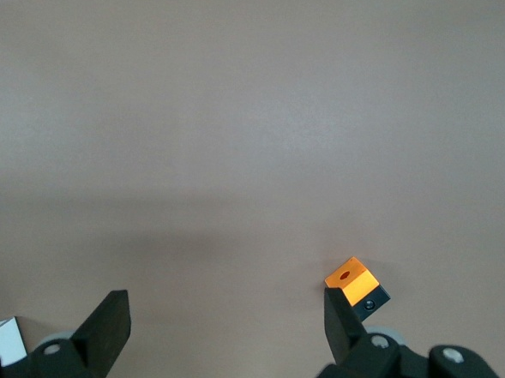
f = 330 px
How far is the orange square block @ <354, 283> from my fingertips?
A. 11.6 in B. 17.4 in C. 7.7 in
B.
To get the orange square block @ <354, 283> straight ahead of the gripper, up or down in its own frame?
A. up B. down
B.
